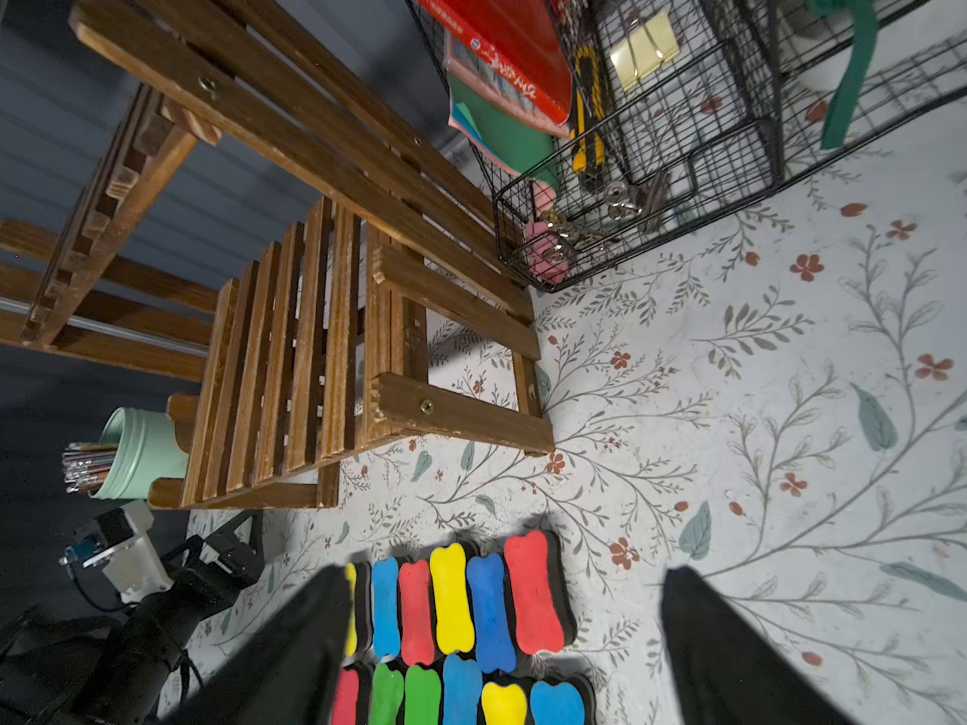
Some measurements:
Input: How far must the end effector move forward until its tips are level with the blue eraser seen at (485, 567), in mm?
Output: 149 mm
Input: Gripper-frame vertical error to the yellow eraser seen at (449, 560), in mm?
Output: down by 203 mm
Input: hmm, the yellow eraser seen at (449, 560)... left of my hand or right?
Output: left
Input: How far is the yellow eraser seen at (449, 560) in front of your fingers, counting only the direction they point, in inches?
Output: 6.6 in
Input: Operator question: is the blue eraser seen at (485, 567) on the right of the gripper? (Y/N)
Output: N
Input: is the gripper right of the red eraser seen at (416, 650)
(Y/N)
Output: Y
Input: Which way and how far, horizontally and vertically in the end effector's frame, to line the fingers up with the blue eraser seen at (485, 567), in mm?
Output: left by 20 mm, down by 188 mm
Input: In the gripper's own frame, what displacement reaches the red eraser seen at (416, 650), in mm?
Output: left by 77 mm, down by 261 mm, forward by 133 mm
